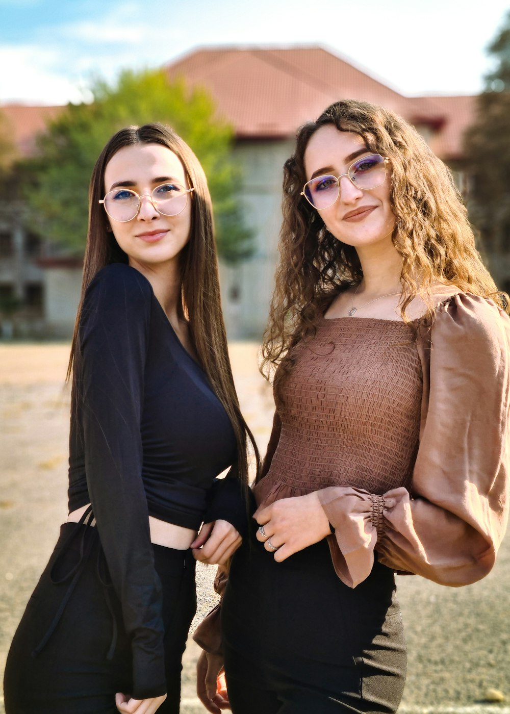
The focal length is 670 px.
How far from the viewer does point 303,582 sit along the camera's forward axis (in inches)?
75.9

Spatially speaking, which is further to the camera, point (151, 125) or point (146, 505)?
point (151, 125)

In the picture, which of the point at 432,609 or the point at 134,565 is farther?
the point at 432,609

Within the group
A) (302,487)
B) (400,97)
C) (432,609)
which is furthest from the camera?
(400,97)

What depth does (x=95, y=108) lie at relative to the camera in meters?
29.0

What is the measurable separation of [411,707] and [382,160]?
8.37ft

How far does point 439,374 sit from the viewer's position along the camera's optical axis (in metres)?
1.82

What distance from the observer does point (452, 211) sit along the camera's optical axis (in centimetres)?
228

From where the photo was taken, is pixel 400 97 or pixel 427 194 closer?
pixel 427 194

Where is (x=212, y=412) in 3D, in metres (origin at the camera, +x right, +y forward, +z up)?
(-0.12, 1.95, -0.16)

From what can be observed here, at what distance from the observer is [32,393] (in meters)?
12.1

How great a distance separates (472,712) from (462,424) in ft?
6.75

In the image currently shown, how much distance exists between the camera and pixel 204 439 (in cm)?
191

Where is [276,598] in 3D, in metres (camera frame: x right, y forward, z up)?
(0.06, 1.94, -0.70)

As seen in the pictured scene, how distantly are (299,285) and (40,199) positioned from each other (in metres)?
29.3

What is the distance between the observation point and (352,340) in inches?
84.5

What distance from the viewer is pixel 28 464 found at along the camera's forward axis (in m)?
7.51

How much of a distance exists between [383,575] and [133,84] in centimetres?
2895

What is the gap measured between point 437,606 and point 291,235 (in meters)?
2.90

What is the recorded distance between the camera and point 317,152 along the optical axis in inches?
88.4

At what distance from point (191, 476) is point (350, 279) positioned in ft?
3.51

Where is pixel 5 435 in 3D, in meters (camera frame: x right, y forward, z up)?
(-3.30, 8.88, -1.04)

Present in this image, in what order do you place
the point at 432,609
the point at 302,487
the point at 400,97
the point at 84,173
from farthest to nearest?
1. the point at 400,97
2. the point at 84,173
3. the point at 432,609
4. the point at 302,487
